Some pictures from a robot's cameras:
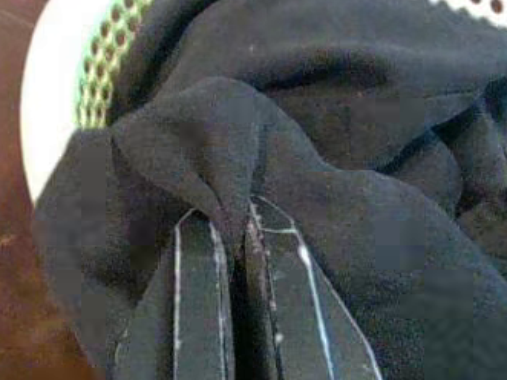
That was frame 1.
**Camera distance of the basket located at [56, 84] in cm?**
around 16.1 cm

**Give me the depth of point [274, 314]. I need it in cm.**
around 7.5 cm

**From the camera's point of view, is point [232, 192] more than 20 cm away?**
no

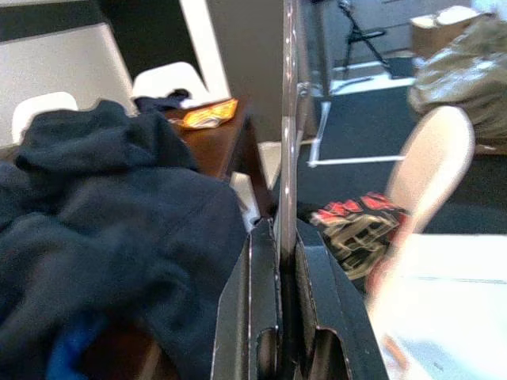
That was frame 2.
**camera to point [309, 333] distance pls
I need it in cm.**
around 6.7 cm

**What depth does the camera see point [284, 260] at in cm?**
around 8.4 cm

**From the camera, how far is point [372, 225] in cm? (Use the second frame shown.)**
around 42.0 cm

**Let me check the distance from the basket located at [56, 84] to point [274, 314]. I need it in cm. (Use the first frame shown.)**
around 11.1 cm

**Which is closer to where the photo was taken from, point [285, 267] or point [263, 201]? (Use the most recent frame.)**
point [285, 267]

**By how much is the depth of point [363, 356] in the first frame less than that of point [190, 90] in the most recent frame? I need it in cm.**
121.2 cm

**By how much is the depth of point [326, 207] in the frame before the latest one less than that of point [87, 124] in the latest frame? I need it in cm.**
27.1 cm

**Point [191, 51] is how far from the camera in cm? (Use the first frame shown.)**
around 16.1 cm

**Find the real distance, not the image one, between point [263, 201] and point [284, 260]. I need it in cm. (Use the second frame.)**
around 79.8 cm

